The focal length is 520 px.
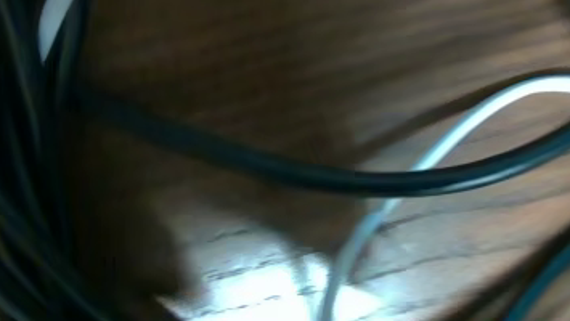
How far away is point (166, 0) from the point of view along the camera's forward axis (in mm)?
92

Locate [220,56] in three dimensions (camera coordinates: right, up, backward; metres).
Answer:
(-0.011, 0.018, -0.096)

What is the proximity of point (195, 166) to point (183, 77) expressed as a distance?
17 millimetres

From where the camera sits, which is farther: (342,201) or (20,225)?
(342,201)

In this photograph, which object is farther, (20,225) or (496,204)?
(496,204)

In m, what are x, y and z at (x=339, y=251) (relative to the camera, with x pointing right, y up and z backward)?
(0.012, -0.019, -0.110)

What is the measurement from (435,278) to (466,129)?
35 mm

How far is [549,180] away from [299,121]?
5.7 cm

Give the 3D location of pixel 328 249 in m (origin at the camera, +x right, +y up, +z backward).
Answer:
(0.009, -0.019, -0.109)

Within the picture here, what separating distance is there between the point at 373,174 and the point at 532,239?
4.5 centimetres

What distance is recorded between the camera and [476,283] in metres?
0.12

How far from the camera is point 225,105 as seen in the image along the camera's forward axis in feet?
0.32

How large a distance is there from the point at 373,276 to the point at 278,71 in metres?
0.05

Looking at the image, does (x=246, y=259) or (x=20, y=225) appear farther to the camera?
(x=246, y=259)

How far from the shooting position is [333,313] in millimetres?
111

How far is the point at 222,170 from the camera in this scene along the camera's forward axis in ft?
0.33

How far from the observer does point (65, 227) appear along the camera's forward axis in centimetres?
9.3

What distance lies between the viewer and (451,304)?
0.12 m

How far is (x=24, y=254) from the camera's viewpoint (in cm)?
8.9

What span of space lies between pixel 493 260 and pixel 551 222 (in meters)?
0.02

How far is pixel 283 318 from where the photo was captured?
0.370ft
